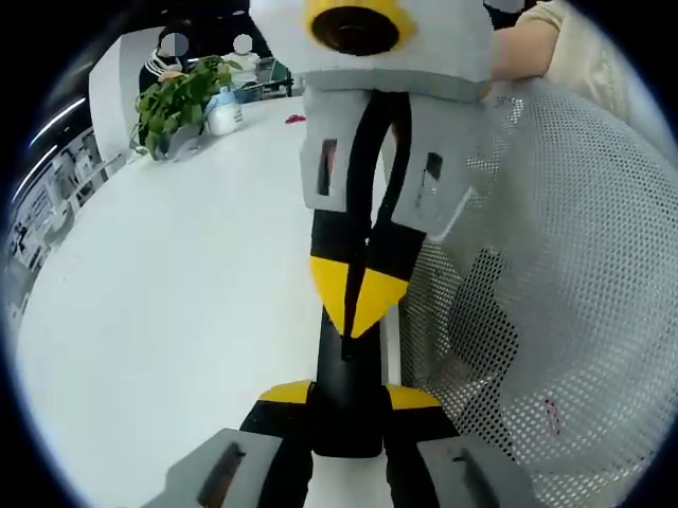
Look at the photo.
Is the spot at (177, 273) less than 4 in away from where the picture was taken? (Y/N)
N.
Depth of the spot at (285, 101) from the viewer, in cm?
93.3
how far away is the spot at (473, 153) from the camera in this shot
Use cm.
6.8
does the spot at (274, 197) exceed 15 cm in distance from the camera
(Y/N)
Y.
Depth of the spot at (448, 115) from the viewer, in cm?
6.3
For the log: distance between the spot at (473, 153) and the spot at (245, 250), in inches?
7.8
